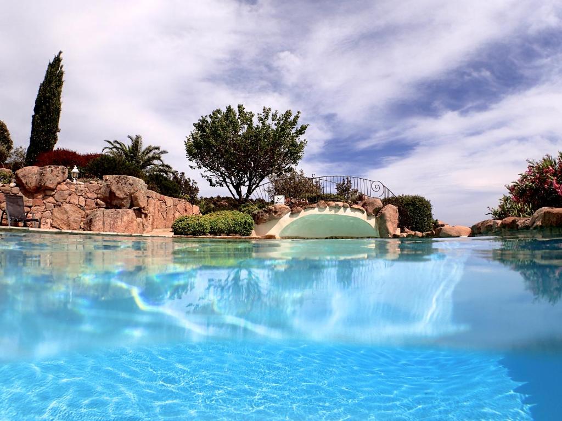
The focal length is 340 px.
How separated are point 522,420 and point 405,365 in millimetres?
1132

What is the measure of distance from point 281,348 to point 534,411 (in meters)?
2.34

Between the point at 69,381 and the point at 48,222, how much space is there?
13372 mm

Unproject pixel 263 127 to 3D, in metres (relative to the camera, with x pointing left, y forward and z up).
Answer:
(1.28, 25.19, 6.17)

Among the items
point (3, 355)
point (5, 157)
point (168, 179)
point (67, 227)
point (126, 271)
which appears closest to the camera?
point (3, 355)

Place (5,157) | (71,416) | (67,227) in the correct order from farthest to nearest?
(5,157) → (67,227) → (71,416)

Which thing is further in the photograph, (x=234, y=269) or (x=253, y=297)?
(x=234, y=269)

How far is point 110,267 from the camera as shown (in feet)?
20.5

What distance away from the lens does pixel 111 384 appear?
305 cm

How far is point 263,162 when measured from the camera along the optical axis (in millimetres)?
24828

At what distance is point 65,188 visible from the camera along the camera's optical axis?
569 inches

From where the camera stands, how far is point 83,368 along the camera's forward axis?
3.46 meters

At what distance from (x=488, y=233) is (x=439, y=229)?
284 cm

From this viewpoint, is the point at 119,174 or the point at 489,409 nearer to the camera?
the point at 489,409

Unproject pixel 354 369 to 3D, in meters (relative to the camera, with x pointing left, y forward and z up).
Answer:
(-0.75, 3.47, -1.62)

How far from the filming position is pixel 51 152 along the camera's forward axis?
2183 centimetres

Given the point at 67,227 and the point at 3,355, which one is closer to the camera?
the point at 3,355

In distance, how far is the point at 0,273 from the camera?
5.74 m

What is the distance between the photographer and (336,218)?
17.9 m

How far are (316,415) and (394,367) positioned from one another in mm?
1291

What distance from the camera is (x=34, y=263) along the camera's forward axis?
6.35 metres

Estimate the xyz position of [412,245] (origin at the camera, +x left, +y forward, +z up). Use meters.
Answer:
(-3.74, 9.67, -1.01)

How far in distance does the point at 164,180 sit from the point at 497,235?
669 inches
